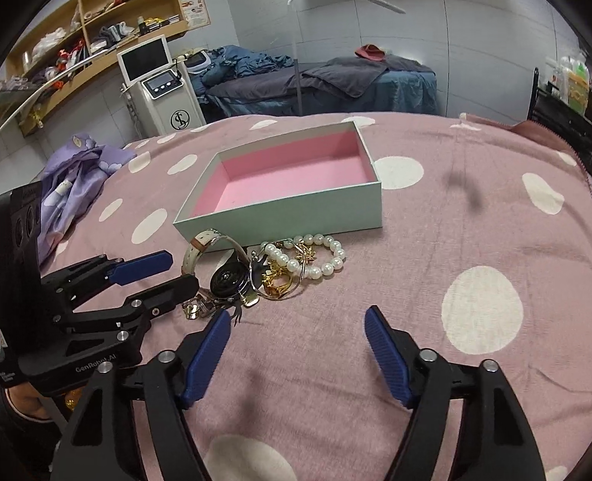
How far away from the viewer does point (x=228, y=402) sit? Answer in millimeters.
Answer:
123 mm
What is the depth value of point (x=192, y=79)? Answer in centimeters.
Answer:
149 cm
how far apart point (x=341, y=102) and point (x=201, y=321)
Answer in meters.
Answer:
0.84 m
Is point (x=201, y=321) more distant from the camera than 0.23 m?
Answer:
no
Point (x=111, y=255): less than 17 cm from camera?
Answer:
no
